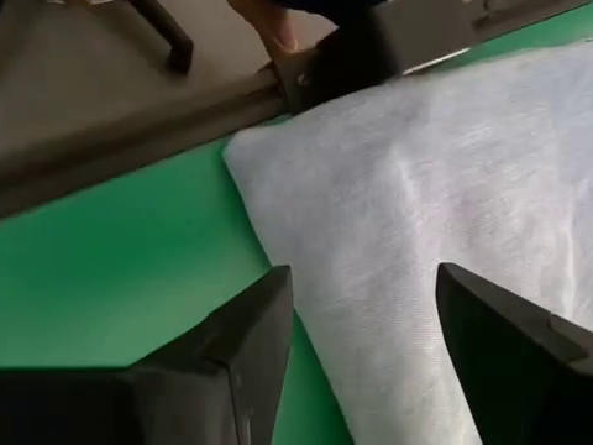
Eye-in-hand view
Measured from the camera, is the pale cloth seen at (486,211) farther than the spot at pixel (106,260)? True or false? True
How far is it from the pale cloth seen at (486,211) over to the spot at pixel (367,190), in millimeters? 84 millimeters
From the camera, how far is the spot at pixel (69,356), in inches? 6 inches
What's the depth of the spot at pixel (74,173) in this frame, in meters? 0.15 meters
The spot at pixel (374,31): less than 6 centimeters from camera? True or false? False
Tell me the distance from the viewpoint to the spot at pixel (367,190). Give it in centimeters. 19 centimeters
